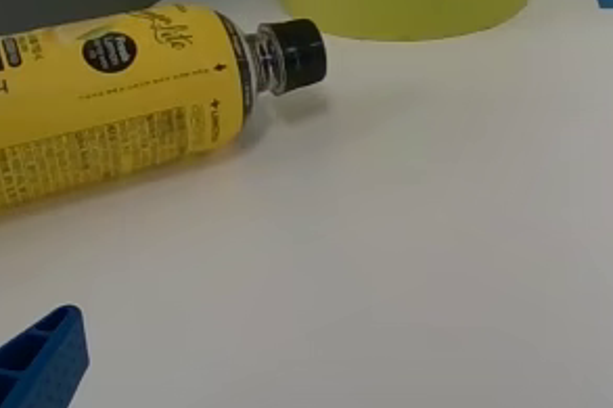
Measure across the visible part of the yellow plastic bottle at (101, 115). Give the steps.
True span ≈ 6.1 cm
Opposite edges: (81, 24), (116, 177)
Span in the image = √((116 - 81)² + (177 - 24)²) = 157 px
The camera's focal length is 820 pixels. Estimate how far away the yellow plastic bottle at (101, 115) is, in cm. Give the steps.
Distance = focal length × true span / span in the image = 820 × 6.1 / 157 = 31.9 cm
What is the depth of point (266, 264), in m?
0.290
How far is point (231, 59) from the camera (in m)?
0.330
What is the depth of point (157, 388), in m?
0.240
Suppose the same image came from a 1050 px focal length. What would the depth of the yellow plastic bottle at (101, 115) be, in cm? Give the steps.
Distance = focal length × true span / span in the image = 1050 × 6.1 / 157 = 40.8 cm
